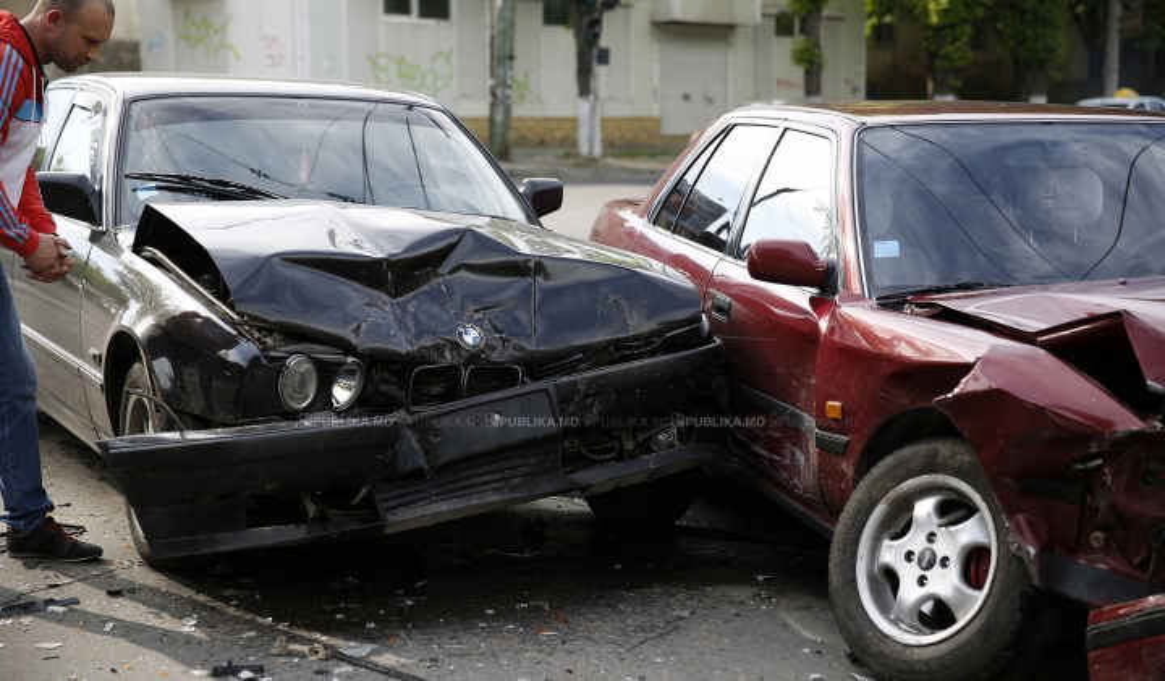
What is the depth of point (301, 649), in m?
3.628
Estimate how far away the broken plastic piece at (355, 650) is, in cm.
364.8
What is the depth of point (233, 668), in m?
3.486
